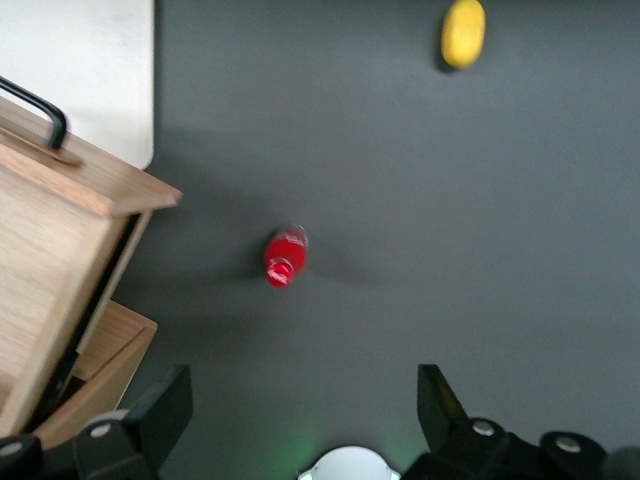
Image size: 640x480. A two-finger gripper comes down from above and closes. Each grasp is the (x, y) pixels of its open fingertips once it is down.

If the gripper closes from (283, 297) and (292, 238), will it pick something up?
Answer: Yes

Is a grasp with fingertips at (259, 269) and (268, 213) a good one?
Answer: No

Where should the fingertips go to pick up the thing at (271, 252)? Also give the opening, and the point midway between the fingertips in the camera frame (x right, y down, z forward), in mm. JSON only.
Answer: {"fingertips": [[261, 254], [302, 277]], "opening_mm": 55, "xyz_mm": [-50, 30, 457]}

